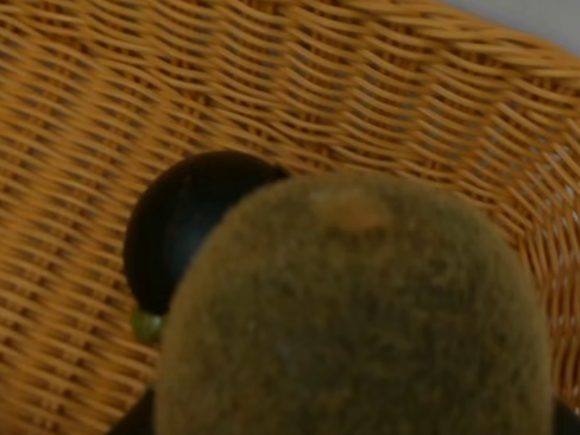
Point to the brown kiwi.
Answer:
(352, 357)

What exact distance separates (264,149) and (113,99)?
6.0cm

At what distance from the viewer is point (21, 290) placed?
0.254 m

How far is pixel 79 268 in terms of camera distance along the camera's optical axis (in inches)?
10.13

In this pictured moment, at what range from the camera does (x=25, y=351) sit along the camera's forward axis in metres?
0.248

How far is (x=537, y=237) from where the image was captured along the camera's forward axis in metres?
0.266

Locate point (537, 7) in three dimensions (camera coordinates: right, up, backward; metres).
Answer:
(0.088, 0.075, -0.256)

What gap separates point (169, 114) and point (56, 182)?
4.8 centimetres

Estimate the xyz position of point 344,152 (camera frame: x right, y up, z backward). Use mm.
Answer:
(21, 25, -275)

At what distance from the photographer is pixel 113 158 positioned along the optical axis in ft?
0.889

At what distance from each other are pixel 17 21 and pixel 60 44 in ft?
0.056

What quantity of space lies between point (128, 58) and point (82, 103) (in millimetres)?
24

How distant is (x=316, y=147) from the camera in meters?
0.278

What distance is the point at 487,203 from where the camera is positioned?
0.274m

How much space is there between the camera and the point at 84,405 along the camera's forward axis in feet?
0.795
